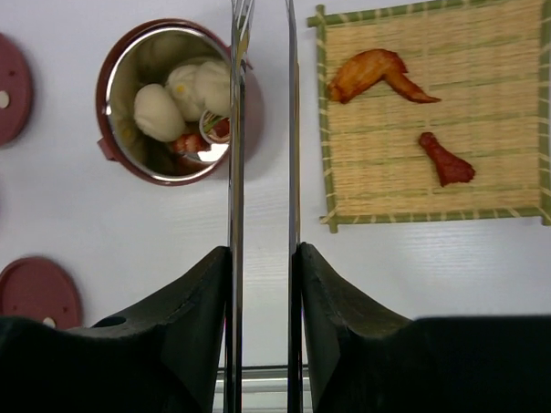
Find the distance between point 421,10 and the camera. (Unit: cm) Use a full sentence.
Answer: In this image, the depth of point 421,10 is roughly 34.1 cm.
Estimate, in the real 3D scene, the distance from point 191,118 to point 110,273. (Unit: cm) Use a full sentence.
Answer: Measured point to point, point 191,118 and point 110,273 are 23.2 cm apart.
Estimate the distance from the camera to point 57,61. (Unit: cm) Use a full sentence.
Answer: From the viewpoint of this photo, point 57,61 is 44.0 cm away.
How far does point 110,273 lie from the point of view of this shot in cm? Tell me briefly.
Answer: The scene depth at point 110,273 is 46.3 cm.
